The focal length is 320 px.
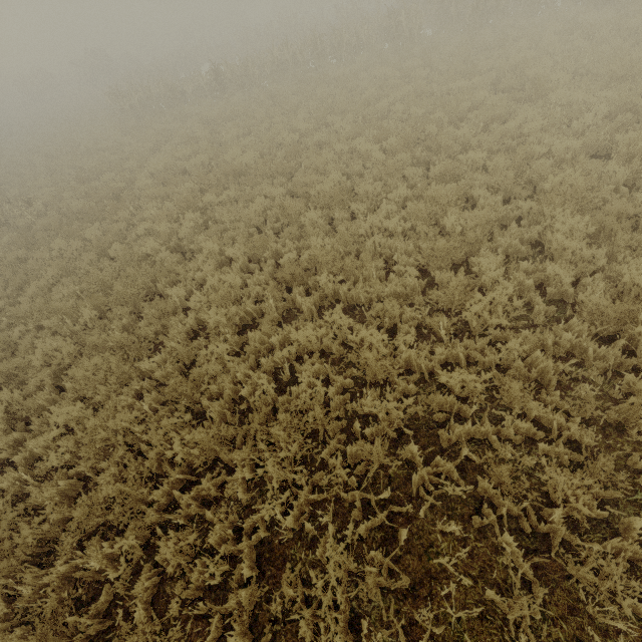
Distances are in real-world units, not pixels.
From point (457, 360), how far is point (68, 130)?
1184 inches

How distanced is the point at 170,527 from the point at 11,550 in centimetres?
203

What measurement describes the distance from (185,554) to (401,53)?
66.6 ft

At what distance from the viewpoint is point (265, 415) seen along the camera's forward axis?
422 centimetres

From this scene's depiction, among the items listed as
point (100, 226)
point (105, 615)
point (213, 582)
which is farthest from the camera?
point (100, 226)

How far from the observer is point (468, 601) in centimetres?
297

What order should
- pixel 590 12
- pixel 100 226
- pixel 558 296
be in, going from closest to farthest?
1. pixel 558 296
2. pixel 100 226
3. pixel 590 12

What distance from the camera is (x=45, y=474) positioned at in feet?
16.1

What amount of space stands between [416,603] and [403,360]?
260 centimetres

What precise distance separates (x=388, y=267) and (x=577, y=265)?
300cm

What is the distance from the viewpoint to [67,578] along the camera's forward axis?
3.78 metres

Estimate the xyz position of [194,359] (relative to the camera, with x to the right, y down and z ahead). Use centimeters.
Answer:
(-230, 70, 581)

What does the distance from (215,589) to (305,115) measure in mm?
14889

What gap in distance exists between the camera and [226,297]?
6.40m

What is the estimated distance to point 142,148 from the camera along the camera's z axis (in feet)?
48.8

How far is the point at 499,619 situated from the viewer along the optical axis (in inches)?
112

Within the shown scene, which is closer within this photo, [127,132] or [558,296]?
[558,296]

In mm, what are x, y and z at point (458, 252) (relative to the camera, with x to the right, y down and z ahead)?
(2447, -1219, 5695)

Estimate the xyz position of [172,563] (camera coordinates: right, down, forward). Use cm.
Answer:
(-157, 256, 339)

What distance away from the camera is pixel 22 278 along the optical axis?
8523mm

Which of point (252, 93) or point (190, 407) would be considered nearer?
point (190, 407)

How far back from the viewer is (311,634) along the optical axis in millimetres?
3020

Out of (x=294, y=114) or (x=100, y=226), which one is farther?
(x=294, y=114)
